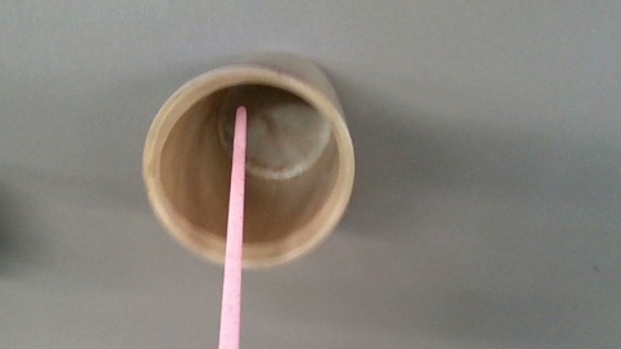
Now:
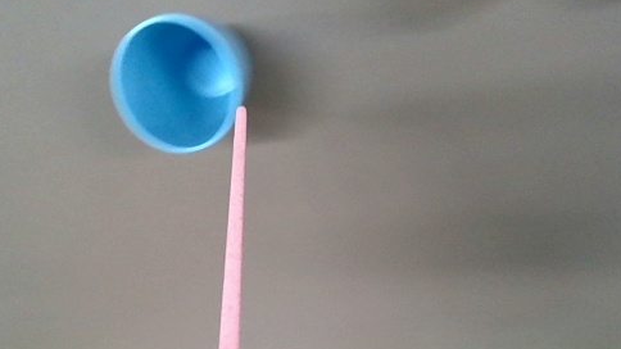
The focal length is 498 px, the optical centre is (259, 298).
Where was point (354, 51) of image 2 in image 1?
[66, 215]
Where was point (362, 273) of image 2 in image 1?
out of view
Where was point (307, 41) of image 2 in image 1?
[18, 195]
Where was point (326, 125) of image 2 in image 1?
[42, 275]
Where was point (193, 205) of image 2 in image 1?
out of view
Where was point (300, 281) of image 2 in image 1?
out of view
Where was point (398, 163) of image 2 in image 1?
[116, 325]
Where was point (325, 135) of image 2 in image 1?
[41, 284]
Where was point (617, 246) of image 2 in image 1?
out of view
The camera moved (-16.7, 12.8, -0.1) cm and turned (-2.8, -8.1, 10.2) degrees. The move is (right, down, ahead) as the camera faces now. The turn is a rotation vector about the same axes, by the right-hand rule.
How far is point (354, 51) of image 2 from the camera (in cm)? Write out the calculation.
Same point in image 1: (66, 215)
Lens distortion: small
With the camera's turn undone = (66, 215) rotated by (2.8, 8.1, -10.2) degrees = (129, 222)
Parallax in x = 129 - 354 = -225 px
Pixels from centre = 129 - 259 = -130 px
Depth = (focal length × move right - pixels from centre × move ahead) / parallax = (498 × (-16.7) - (-130) × (-0.1)) / (-225) = (-8316.6 - 13) / (-225) = -8329.6 / (-225) = 37.0 cm
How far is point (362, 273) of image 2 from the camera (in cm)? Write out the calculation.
Same point in image 1: out of view, so can't triangulate
Depth by eye ≈ 46.7 cm
